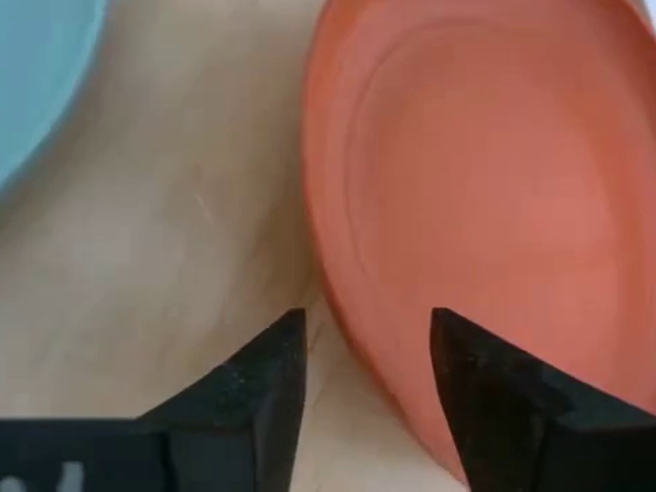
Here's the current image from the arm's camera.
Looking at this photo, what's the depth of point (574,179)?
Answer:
approximately 16.8 centimeters
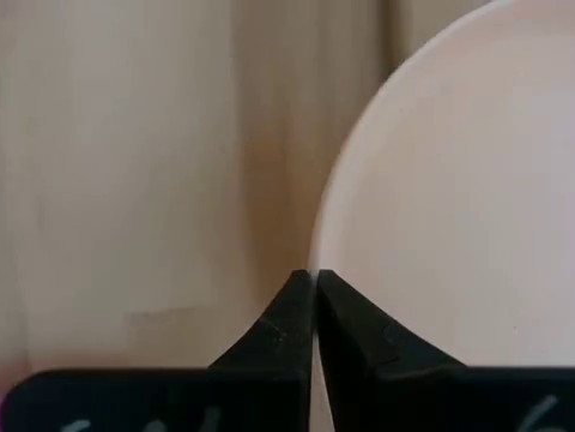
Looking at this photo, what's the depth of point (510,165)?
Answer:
approximately 13.5 centimeters
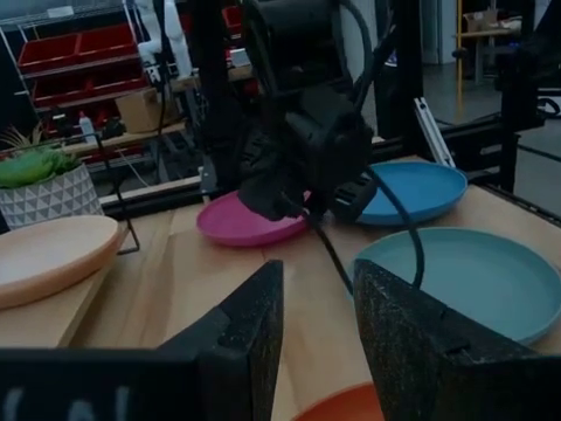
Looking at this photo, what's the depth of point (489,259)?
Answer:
approximately 38.4 centimeters
